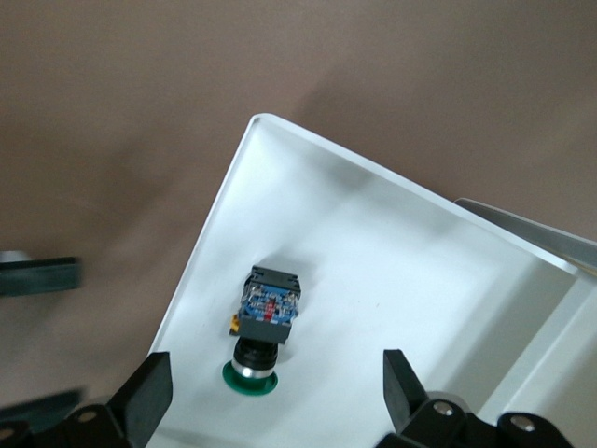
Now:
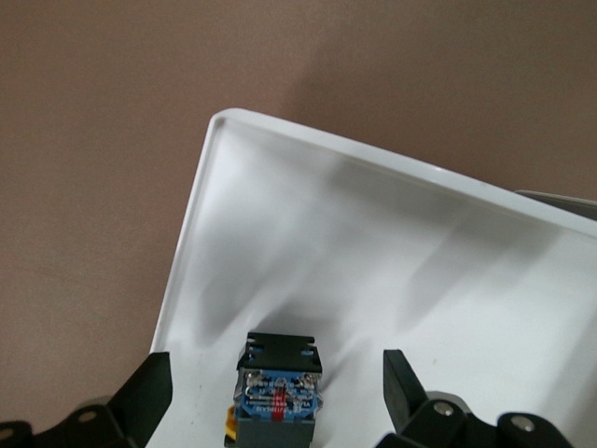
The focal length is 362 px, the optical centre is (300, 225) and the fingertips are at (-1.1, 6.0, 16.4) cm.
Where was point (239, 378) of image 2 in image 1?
[245, 289]
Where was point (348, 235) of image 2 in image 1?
[334, 211]
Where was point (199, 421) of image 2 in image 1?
[209, 326]
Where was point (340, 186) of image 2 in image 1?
[336, 178]
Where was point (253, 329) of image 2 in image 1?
[256, 263]
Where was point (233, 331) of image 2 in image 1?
[243, 263]
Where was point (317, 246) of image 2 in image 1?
[311, 215]
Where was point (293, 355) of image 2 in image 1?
[283, 281]
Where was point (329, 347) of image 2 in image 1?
[307, 284]
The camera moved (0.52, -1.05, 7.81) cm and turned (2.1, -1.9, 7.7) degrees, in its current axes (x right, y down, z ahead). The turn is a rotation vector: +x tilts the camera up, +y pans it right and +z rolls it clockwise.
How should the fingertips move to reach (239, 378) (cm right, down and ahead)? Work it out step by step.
Match in image 1: (245, 289)
Lens distortion: small
With the camera's turn undone = (245, 289) rotated by (-2.1, 1.9, -7.7) degrees = (267, 308)
Shift in y = 308 − 378 = -70 px
Pixels from centre = 308 − 225 = 83 px
Depth = (focal length × move down − pixels from centre × move ahead) / shift = (362 × (-1.05) − 83 × 7.81) / (-70) = (-380.1 − 648.23) / (-70) = -1028.33 / (-70) = 14.7 cm
Right of the camera = (x − centre x) × depth / focal length = (239 − 300) × 14.7 / 362 = -2.5 cm
Down from the camera = (y − centre y) × depth / focal length = (378 − 225) × 14.7 / 362 = 6.2 cm
Offset = (right, down, depth) − fingertips = (-2.5, 6.2, 14.7) − (-1.1, 6.0, 16.4) = (-1.4, 0.2, -1.7) cm
Between the fingers? yes
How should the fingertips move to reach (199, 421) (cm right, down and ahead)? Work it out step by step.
Match in image 1: (209, 326)
Lens distortion: small
With the camera's turn undone = (209, 326) rotated by (-2.1, 1.9, -7.7) degrees = (236, 350)
Shift in y = 350 − 421 = -71 px
Pixels from centre = 350 − 225 = 125 px
Depth = (focal length × move down − pixels from centre × move ahead) / shift = (362 × (-1.05) − 125 × 7.81) / (-71) = (-380.1 − 976.25) / (-71) = -1356.35 / (-71) = 19.1 cm
Right of the camera = (x − centre x) × depth / focal length = (199 − 300) × 19.1 / 362 = -5.3 cm
Down from the camera = (y − centre y) × depth / focal length = (421 − 225) × 19.1 / 362 = 10.3 cm
Offset = (right, down, depth) − fingertips = (-5.3, 10.3, 19.1) − (-1.1, 6.0, 16.4) = (-4.2, 4.3, 2.7) cm
Between the fingers? no
